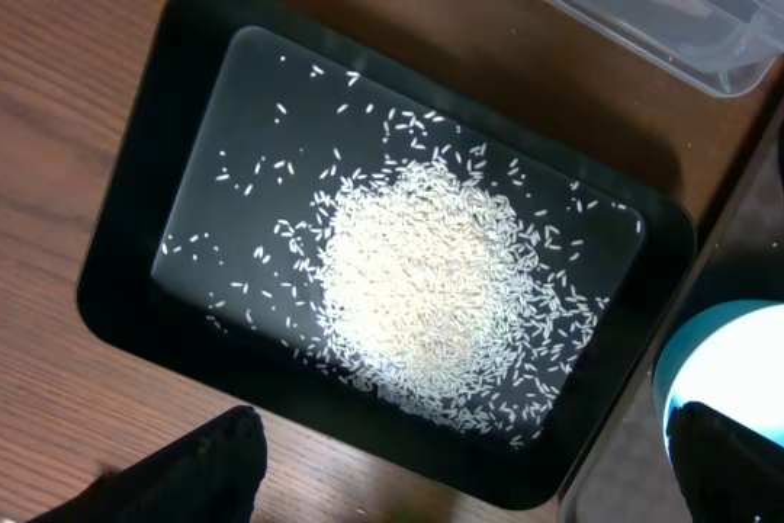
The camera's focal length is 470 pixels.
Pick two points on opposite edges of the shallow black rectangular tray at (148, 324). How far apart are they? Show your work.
True size ≈ 27.6 cm
Opposite edges: (122, 143), (636, 363)
Apparent size = √((636 − 122)² + (363 − 143)²) = 559 px
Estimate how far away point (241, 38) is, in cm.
24.2
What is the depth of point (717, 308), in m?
0.26
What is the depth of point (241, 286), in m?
0.27
